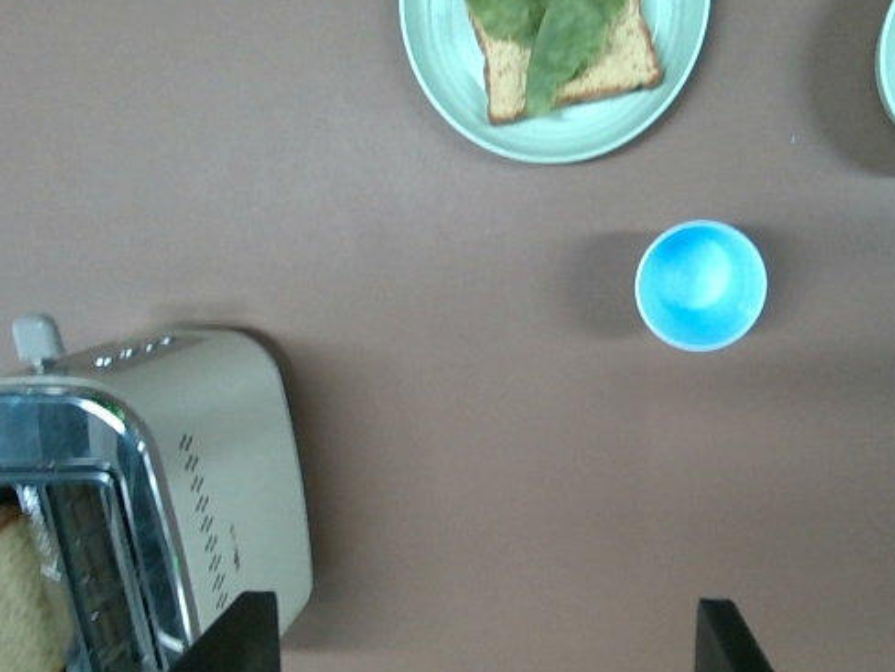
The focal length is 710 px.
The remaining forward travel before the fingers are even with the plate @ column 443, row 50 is 13 in.
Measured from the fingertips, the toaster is 12 in away.
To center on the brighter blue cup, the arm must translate right.
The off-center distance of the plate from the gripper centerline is 2 in to the left.
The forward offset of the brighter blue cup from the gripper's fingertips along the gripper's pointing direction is 14 in.
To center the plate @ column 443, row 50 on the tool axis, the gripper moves 2 in to the left and 10 in up.
